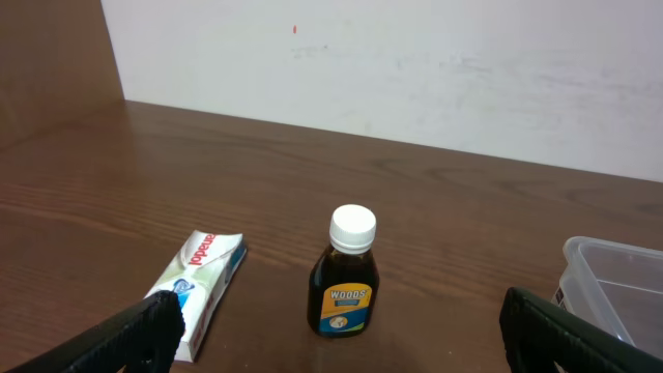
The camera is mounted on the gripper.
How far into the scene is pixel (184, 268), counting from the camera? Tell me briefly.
Estimated at 276 mm.
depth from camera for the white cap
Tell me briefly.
Roughly 214 mm from the viewpoint.
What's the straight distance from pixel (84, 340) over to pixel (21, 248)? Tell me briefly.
About 359 mm, straight-line.
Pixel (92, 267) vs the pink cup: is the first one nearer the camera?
There isn't a pink cup in this view.
